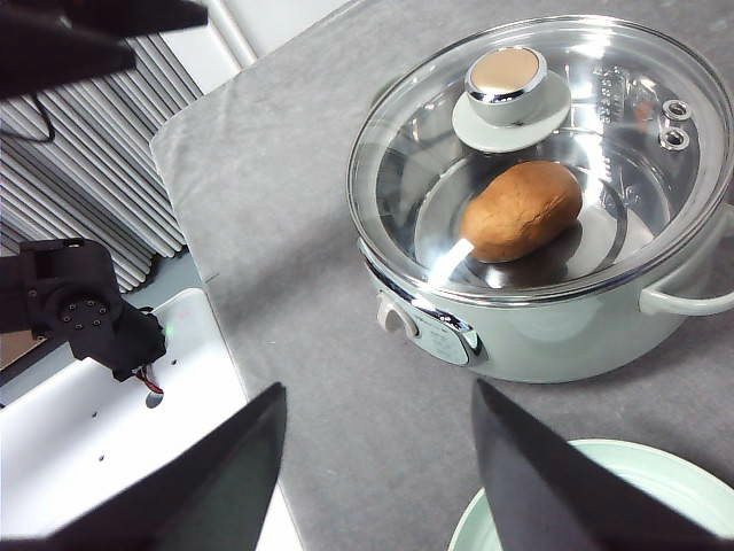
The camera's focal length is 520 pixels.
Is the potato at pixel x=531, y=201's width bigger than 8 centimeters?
Nope.
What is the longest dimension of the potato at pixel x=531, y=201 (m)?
~0.084 meters.
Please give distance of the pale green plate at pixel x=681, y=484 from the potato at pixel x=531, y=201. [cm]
~19.8 centimeters.
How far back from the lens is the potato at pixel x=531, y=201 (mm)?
~357 millimeters.
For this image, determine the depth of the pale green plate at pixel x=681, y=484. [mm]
~314 millimeters.
